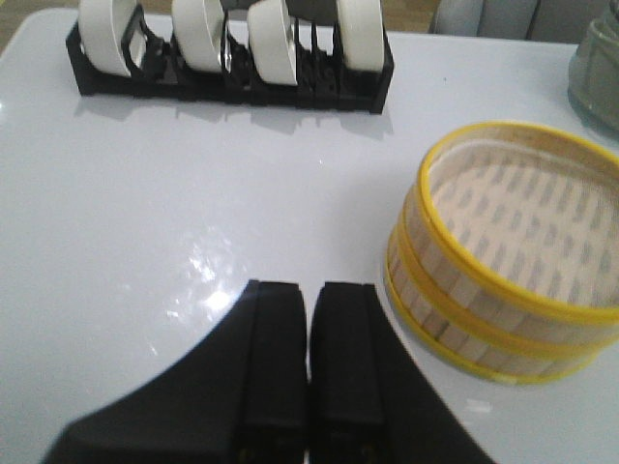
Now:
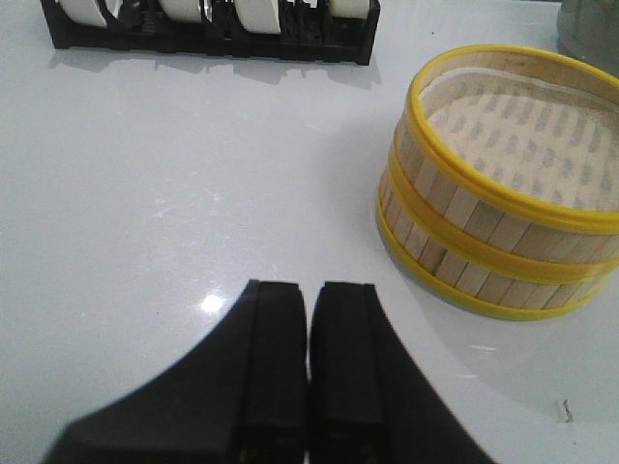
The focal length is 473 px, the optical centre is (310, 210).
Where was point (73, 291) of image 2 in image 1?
[97, 351]
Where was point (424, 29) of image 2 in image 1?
[436, 75]
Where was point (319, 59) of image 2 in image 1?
[334, 108]
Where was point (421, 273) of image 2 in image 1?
[424, 337]
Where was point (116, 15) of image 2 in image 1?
[139, 65]
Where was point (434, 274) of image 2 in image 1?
[437, 339]
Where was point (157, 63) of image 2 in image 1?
[178, 111]
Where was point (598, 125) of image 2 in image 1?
[600, 200]
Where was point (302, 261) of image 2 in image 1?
hidden
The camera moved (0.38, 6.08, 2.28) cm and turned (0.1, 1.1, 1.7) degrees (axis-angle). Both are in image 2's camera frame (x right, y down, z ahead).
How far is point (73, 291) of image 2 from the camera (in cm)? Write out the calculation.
In image 1: (97, 351)
Lens distortion: small
Without the rotation = (97, 351) rotated by (-0.1, -1.1, -1.7) degrees = (90, 360)
Parallax in y = 360 - 291 = 69 px
Pixels from centre = 360 - 210 = 150 px
Depth = (focal length * move down - pixels from centre * move ahead) / parallax = (473 * 6.08 - 150 * 2.28) / 69 = (2875.84 - 342) / 69 = 2533.84 / 69 = 36.7 cm
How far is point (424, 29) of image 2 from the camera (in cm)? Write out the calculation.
In image 1: (436, 75)
Lens distortion: small
Without the rotation = (436, 75) rotated by (-0.1, -1.1, -1.7) degrees = (422, 73)
Parallax in y = 73 - 29 = 44 px
Pixels from centre = 73 - 210 = -137 px
Depth = (focal length * move down - pixels from centre * move ahead) / parallax = (473 * 6.08 - (-137) * 2.28) / 44 = (2875.84 - (-312.36)) / 44 = 3188.2 / 44 = 72.5 cm
